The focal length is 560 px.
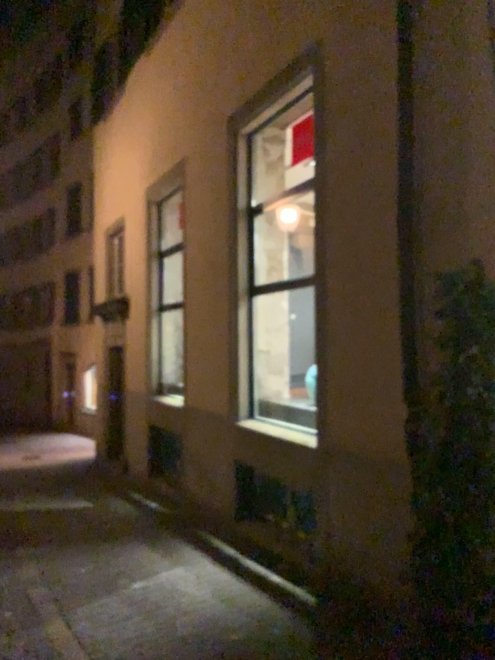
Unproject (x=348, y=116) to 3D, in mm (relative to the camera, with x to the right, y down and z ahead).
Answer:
(761, -1548, 4184)

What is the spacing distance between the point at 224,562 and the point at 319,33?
442 cm

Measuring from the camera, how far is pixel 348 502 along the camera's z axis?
4141mm

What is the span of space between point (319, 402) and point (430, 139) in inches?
84.5

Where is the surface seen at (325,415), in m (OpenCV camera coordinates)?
(0.62, 0.73, 4.45)

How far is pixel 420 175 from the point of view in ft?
11.8

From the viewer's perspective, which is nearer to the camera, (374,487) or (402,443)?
(402,443)

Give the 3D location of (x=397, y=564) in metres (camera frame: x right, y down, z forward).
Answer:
(1.01, 1.62, 3.74)

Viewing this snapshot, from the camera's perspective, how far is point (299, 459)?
4812mm

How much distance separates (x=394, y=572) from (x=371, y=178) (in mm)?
2716

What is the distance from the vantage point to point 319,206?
4496 millimetres

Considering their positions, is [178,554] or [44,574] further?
[178,554]

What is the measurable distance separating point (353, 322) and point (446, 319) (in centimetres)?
125

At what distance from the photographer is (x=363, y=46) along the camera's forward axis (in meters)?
4.05

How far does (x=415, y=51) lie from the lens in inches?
143

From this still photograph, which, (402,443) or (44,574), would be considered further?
(44,574)

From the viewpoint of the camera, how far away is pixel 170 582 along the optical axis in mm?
4383

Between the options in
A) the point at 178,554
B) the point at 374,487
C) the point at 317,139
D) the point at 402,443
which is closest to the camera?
the point at 402,443

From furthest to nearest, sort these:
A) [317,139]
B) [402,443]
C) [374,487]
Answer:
[317,139]
[374,487]
[402,443]

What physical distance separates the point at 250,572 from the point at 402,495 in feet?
5.06

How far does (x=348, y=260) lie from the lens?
4.16 m

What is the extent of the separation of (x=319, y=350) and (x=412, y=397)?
1.21 metres

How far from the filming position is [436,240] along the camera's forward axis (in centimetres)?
344
